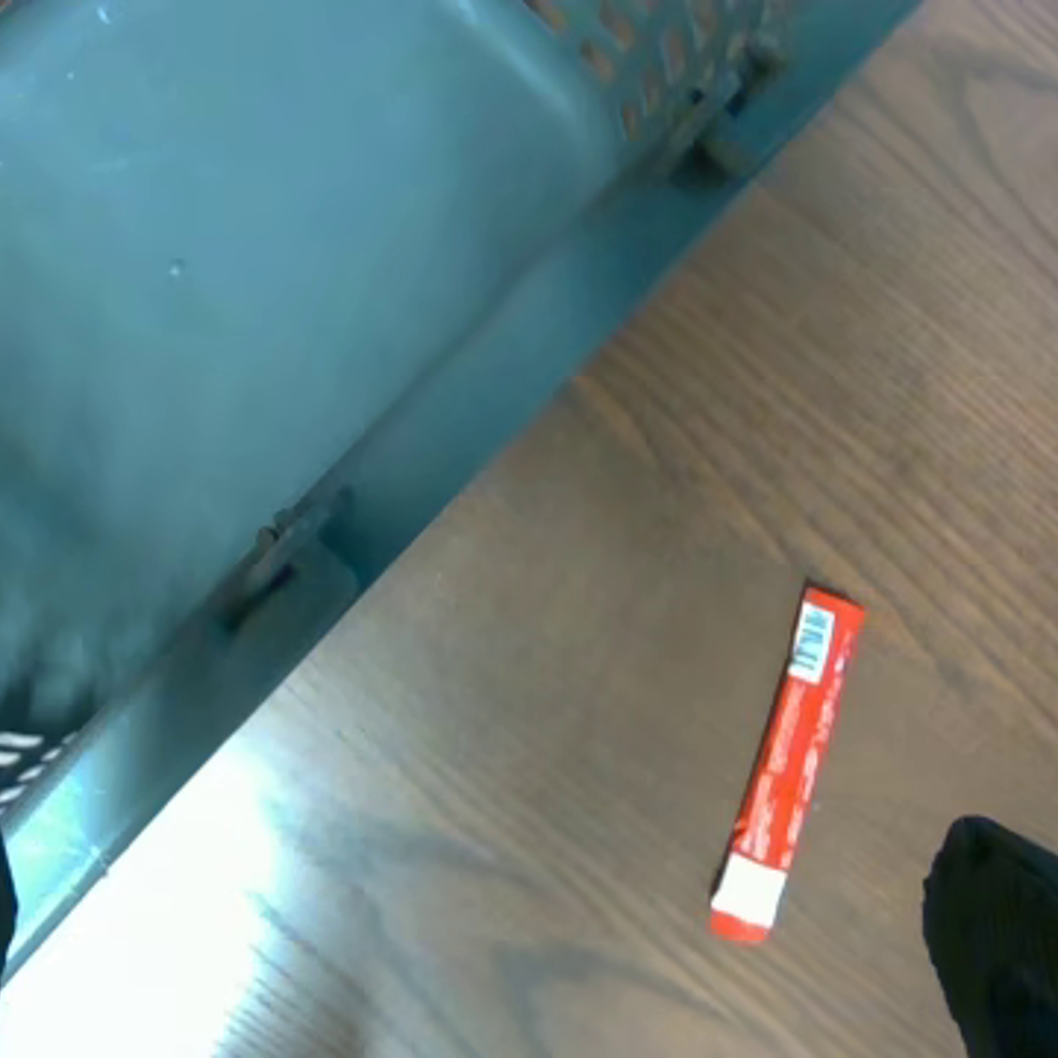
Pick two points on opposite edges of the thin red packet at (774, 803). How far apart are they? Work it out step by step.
Real size: about 15.9 cm
Endpoints: (734, 938), (837, 597)
Size in pixels = sqrt((837 - 734)^2 + (938 - 597)^2) = 356 px
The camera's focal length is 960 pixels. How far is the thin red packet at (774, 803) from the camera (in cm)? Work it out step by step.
Distance from the camera = focal length * real size / size in pixels = 960 * 15.9 / 356 = 42.9 cm
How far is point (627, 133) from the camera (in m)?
0.439
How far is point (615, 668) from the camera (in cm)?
42.7
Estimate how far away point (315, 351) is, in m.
0.419
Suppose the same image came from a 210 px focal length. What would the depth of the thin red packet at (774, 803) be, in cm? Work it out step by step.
Distance from the camera = focal length * real size / size in pixels = 210 * 15.9 / 356 = 9.4 cm
